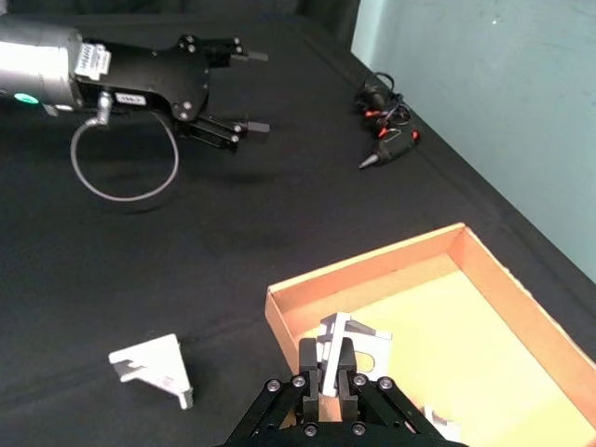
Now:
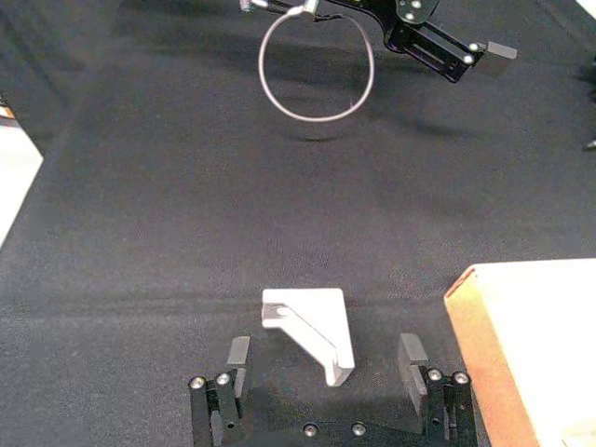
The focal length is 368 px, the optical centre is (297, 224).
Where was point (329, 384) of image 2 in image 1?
[183, 407]
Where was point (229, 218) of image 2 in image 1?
[77, 300]
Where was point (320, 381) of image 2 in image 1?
[177, 407]
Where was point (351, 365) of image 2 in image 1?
[188, 388]
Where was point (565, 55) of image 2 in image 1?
[340, 96]
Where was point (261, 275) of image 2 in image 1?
[114, 340]
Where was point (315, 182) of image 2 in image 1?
[150, 247]
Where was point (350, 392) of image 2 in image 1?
[202, 408]
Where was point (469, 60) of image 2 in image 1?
[236, 138]
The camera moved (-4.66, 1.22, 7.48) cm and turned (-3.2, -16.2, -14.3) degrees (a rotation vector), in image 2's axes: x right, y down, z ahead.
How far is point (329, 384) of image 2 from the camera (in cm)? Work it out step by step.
Same point in image 1: (183, 407)
Lens distortion: small
Without the rotation = (183, 407) rotated by (3.2, 16.2, 14.3) degrees = (256, 354)
Disparity in x = 256 − 329 = -73 px
Pixels from centre = 256 − 297 = -41 px
Depth = (focal length × move right − pixels from centre × move ahead) / disparity = (368 × (-4.66) − (-41) × 7.48) / (-73) = (-1714.88 − (-306.68)) / (-73) = -1408.2 / (-73) = 19.3 cm
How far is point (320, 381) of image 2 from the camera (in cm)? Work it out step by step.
Same point in image 1: (177, 407)
Lens distortion: small
Without the rotation = (177, 407) rotated by (3.2, 16.2, 14.3) degrees = (251, 352)
Disparity in x = 251 − 320 = -69 px
Pixels from centre = 251 − 297 = -46 px
Depth = (focal length × move right − pixels from centre × move ahead) / disparity = (368 × (-4.66) − (-46) × 7.48) / (-69) = (-1714.88 − (-344.08)) / (-69) = -1370.8 / (-69) = 19.9 cm
